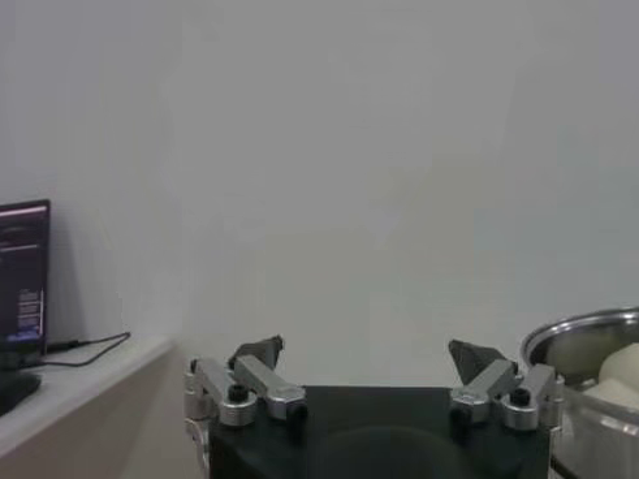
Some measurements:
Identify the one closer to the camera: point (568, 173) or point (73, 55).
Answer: point (568, 173)
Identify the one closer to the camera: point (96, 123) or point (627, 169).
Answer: point (627, 169)
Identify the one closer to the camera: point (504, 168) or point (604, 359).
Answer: point (604, 359)
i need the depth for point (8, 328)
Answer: roughly 707 mm
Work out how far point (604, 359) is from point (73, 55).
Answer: roughly 889 mm
